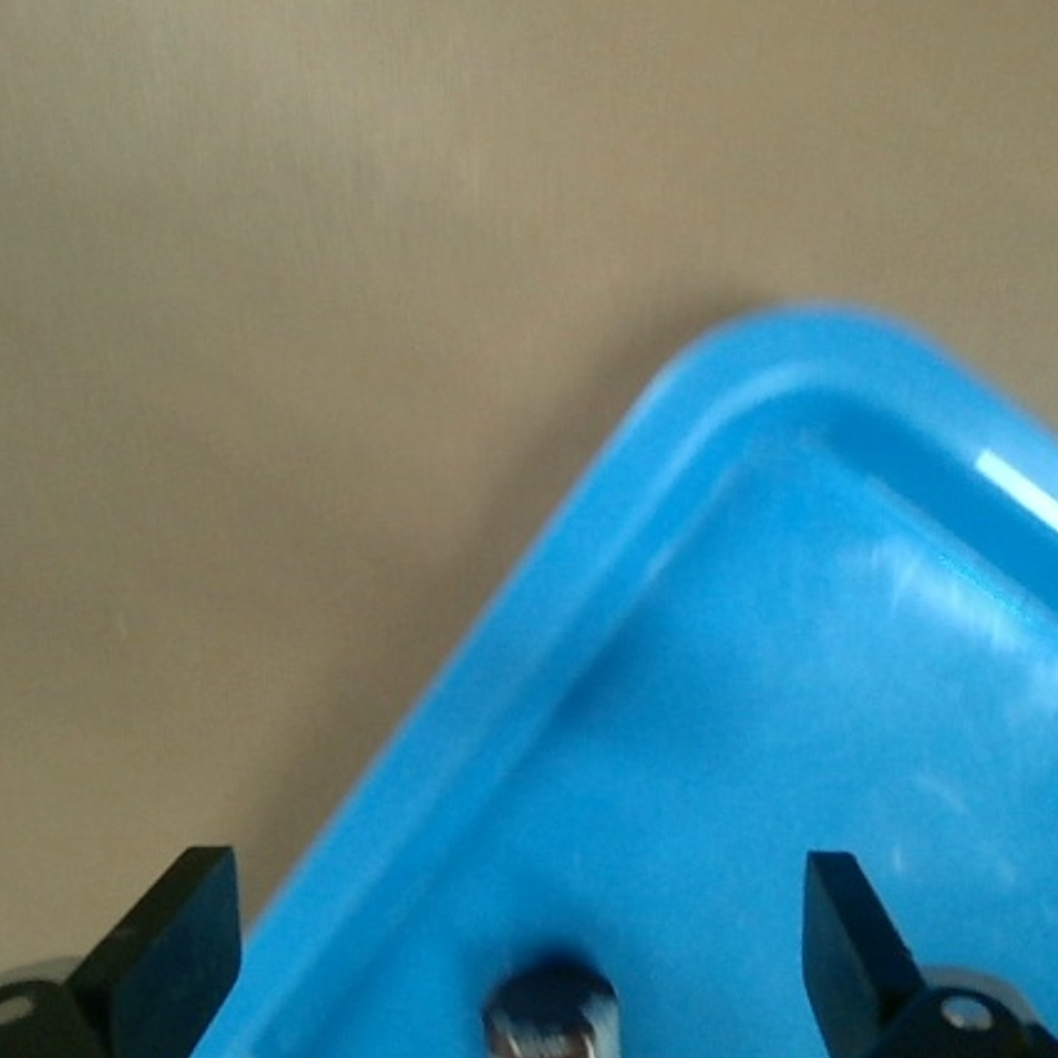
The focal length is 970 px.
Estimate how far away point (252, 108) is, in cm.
20.5
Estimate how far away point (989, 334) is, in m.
0.198
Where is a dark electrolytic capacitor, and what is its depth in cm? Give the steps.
Pixel: (555, 1012)
Edges: (489, 1047), (618, 1040)
Apparent span = sqrt((618 - 489)**2 + (1047 - 1040)**2) = 129 px
Actual span ~ 2.7 cm
Depth = focal length * actual span / apparent span = 970 * 2.7 / 129 = 20.3 cm
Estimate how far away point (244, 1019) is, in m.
0.196
